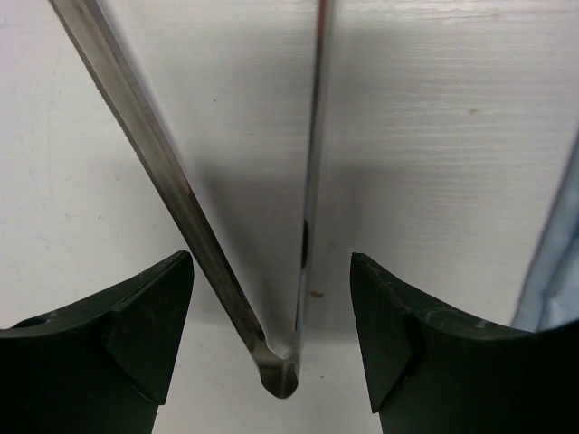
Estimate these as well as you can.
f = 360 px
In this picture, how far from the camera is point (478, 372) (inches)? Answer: roughly 2.0 inches
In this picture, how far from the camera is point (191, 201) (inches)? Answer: roughly 6.2 inches
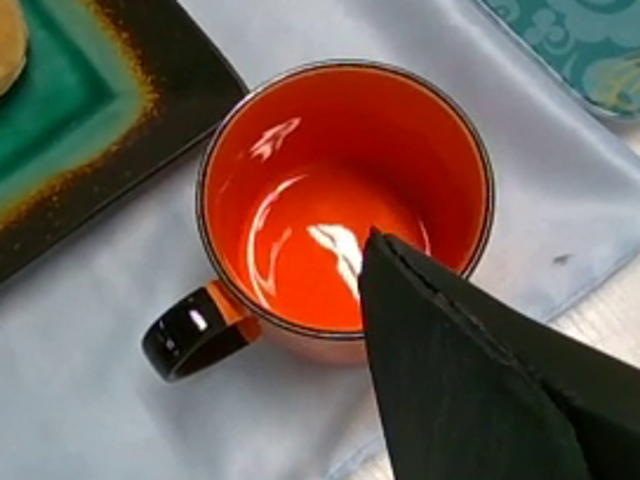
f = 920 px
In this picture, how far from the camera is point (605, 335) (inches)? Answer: roughly 14.1 inches
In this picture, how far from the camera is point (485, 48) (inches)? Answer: roughly 14.8 inches
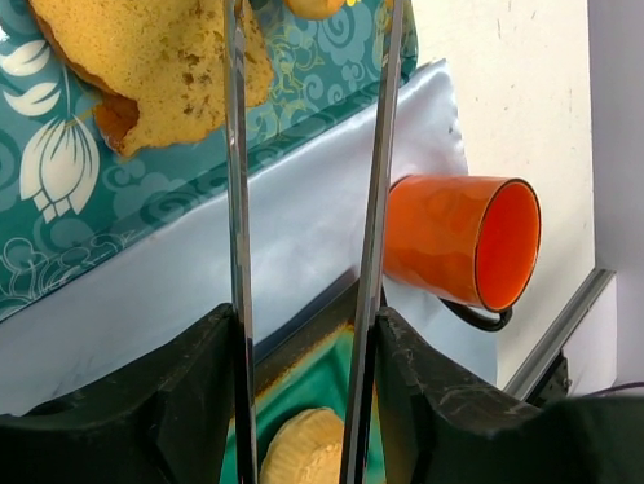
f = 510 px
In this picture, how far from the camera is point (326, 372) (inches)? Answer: roughly 13.4 inches
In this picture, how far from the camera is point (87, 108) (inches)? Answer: roughly 8.5 inches
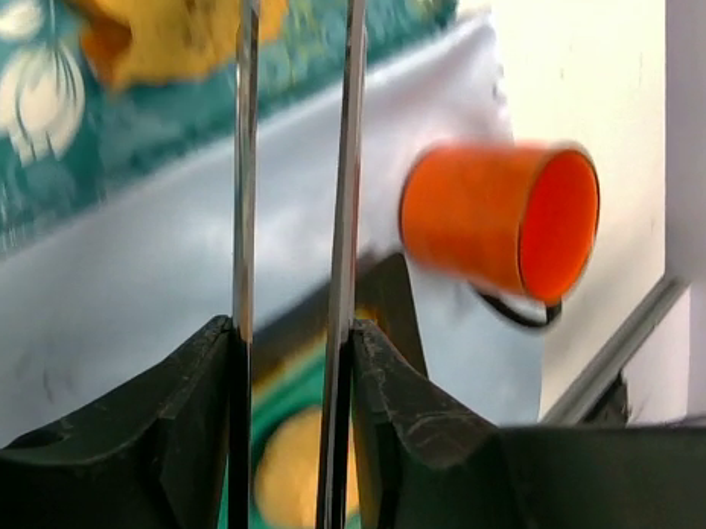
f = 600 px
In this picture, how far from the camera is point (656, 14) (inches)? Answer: roughly 22.1 inches
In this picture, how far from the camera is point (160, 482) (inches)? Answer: roughly 3.3 inches
